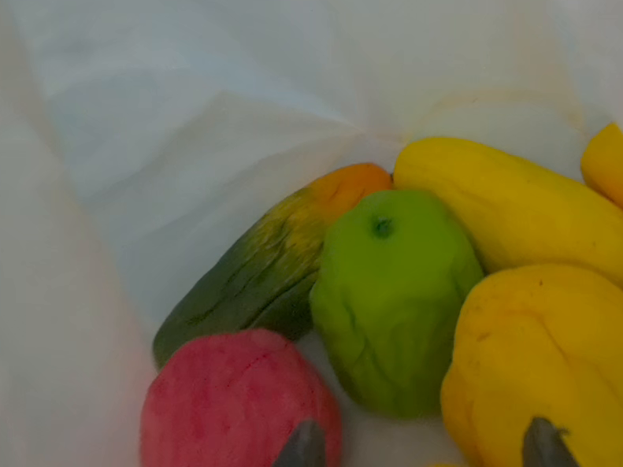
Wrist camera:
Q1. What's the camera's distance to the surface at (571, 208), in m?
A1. I'd say 0.190 m.

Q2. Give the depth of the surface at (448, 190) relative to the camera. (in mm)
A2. Somewhere near 221 mm.

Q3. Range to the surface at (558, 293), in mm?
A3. I'd say 160 mm.

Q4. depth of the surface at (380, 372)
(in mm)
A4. It's 201 mm away.

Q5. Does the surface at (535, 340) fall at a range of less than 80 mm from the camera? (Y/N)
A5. N

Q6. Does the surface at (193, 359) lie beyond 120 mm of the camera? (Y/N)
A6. Y

